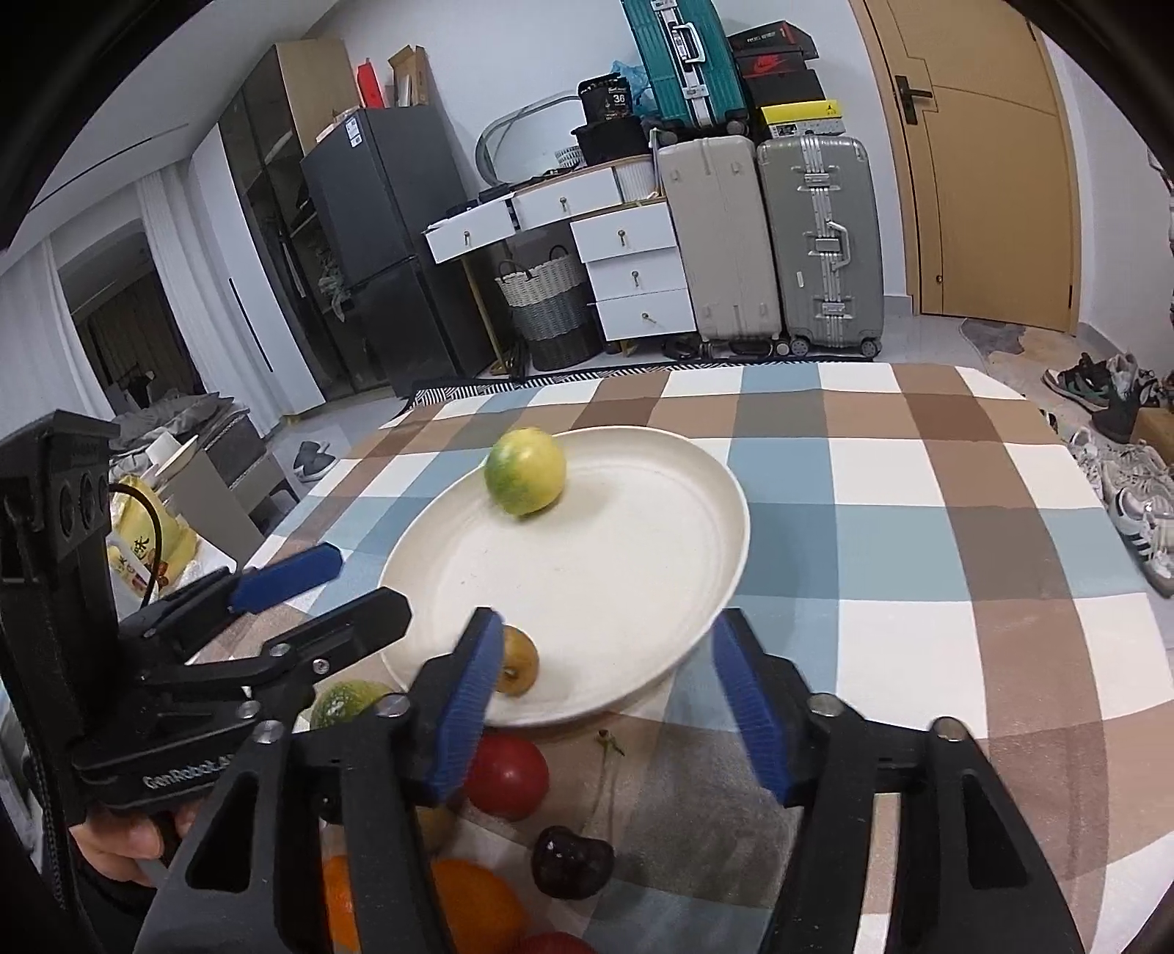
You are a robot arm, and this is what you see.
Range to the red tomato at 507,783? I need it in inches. 5.0
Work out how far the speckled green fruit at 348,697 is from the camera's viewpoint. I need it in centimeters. 14.3
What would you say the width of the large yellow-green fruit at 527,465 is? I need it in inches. 1.9
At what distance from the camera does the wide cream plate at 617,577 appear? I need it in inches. 8.5
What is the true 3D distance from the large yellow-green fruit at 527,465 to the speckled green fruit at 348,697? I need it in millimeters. 154
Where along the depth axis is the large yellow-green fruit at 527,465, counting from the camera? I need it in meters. 0.248
